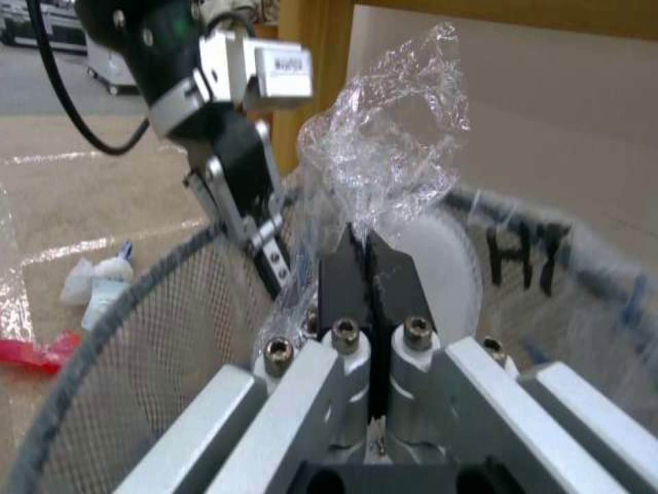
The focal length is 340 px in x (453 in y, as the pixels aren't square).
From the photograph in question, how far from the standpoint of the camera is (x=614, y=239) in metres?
1.031

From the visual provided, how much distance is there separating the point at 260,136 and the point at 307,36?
4.415 ft

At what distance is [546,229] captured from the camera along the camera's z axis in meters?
0.155

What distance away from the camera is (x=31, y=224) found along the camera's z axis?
907 millimetres

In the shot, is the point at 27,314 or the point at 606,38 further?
the point at 606,38

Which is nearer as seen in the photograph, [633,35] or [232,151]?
[232,151]

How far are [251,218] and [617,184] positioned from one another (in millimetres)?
1246

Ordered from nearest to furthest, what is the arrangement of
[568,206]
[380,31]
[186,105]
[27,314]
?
[186,105], [27,314], [568,206], [380,31]

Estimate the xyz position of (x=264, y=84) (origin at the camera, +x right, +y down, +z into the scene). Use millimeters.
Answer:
(-40, -76, 207)

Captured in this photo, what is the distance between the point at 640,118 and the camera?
97.0 centimetres

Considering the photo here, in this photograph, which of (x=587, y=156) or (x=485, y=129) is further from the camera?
(x=485, y=129)

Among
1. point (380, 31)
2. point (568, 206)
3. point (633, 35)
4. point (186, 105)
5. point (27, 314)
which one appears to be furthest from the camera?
point (380, 31)

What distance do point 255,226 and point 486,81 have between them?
1.318m

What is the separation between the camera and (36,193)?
1035mm

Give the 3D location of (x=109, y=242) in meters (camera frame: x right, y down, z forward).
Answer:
(-0.585, -0.011, 0.890)

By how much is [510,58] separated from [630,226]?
1.840 ft

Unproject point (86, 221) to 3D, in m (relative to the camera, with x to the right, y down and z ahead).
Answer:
(-0.690, -0.056, 0.951)

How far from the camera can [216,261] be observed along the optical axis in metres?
0.206

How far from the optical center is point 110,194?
1099 millimetres

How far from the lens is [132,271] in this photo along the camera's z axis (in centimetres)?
76.6

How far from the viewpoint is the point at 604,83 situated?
1018mm

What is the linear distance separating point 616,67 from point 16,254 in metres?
1.668

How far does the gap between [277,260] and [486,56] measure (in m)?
1.320
